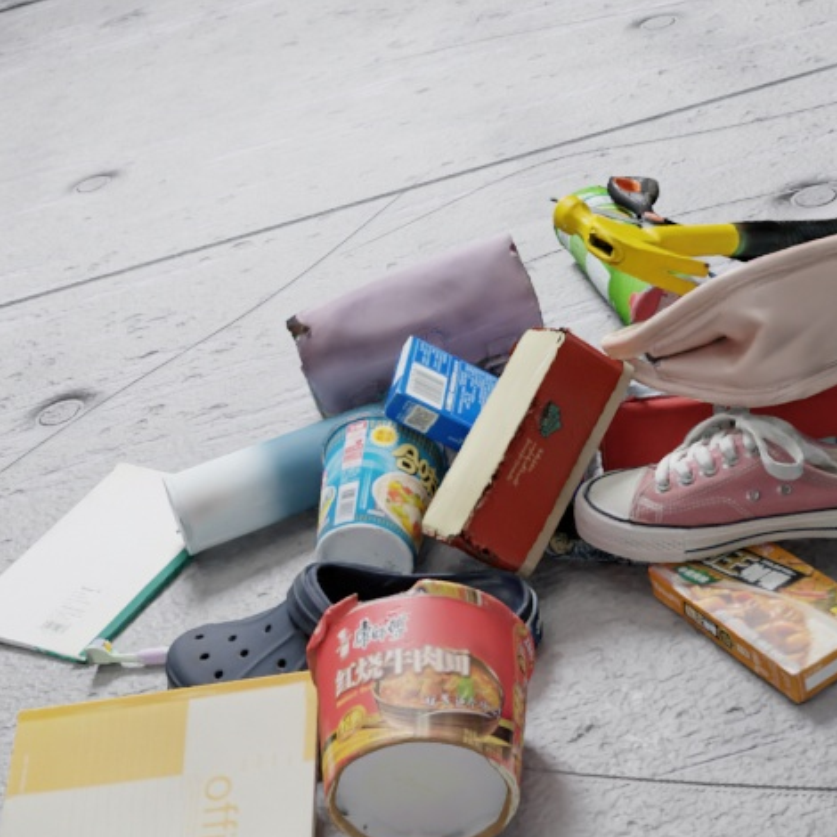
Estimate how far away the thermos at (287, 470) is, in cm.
127.1
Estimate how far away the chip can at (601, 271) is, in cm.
142.9
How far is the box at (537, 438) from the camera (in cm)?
113.2
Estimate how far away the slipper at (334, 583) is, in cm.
106.0
